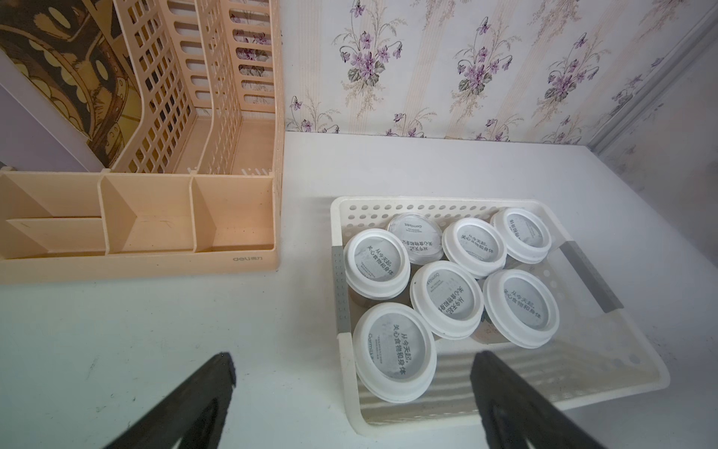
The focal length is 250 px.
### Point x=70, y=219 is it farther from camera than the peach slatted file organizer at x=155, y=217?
no

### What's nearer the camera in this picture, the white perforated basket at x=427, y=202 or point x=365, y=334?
point x=365, y=334

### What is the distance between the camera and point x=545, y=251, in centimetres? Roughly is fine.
29 cm

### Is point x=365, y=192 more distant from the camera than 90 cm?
no

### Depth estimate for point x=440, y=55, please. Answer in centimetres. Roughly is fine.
48 cm

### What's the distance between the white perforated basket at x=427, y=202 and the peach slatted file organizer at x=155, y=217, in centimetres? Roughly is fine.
33 cm

